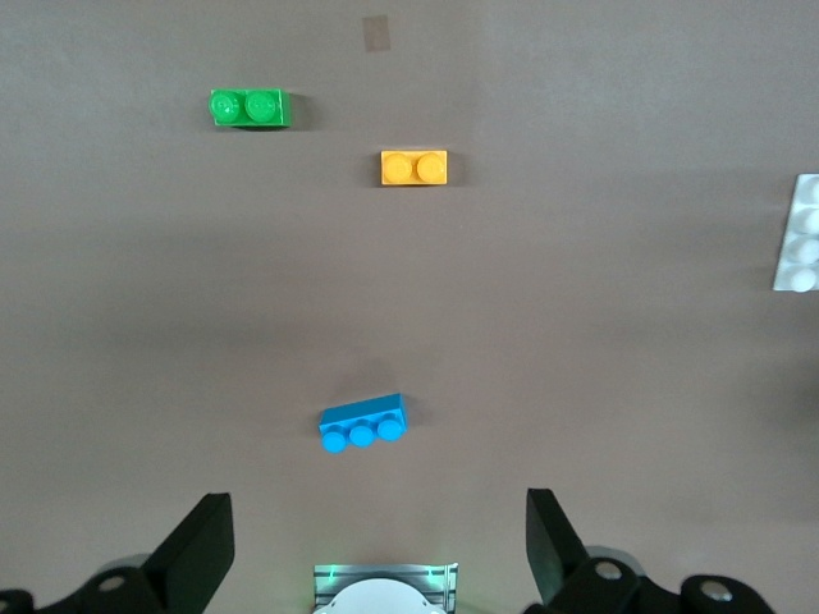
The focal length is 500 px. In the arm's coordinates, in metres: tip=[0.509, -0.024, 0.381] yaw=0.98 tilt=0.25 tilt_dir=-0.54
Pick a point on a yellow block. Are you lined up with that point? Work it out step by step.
Yellow block: at (402, 166)
Spot straight below the gripper: (398, 249)
Error right in the picture ≈ 0.007 m
Error up in the picture ≈ 0.088 m
Picture right, in the arm's axes = (cos(yaw), sin(yaw)) = (cos(0.98), sin(0.98)) = (0.557, 0.830)
Picture up, in the arm's axes = (-sin(yaw), cos(yaw)) = (-0.830, 0.557)
Move = error right * picture right + error up * picture up = 0.007 * (0.557, 0.830) + 0.088 * (-0.830, 0.557) = (-0.069, 0.055) m
Target = tip + move = (0.509, -0.024) + (-0.069, 0.055) = (0.440, 0.031) m
Distance to move = sqrt((-0.069)^2 + 0.055^2) = 0.088 m
Lined up (within 0.02 m)? 0.088 >= 0.02, so no
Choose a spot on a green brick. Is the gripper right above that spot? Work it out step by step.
Green brick: at (234, 108)
Spot straight below the gripper: (398, 249)
Error right in the picture ≈ -0.141 m
Error up in the picture ≈ 0.142 m
Picture right, in the arm's axes = (cos(yaw), sin(yaw)) = (cos(0.98), sin(0.98)) = (0.557, 0.830)
Picture up, in the arm's axes = (-sin(yaw), cos(yaw)) = (-0.830, 0.557)
Move = error right * picture right + error up * picture up = -0.141 * (0.557, 0.830) + 0.142 * (-0.830, 0.557) = (-0.196, -0.038) m
Target = tip + move = (0.509, -0.024) + (-0.196, -0.038) = (0.313, -0.062) m
Distance to move = sqrt((-0.196)^2 + (-0.038)^2) = 0.200 m
Lined up (within 0.02 m)? 0.200 >= 0.02, so no
